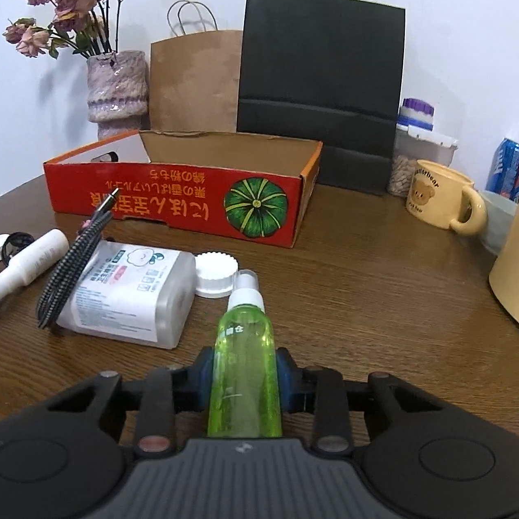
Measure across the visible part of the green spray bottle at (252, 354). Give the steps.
Physical size ≈ 2.4 cm
Opposite edges: (214, 354), (275, 354)
Size in pixels = 275 - 214 = 61 px
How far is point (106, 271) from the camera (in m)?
0.17
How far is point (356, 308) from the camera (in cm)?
22.2
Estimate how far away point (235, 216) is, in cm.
28.2
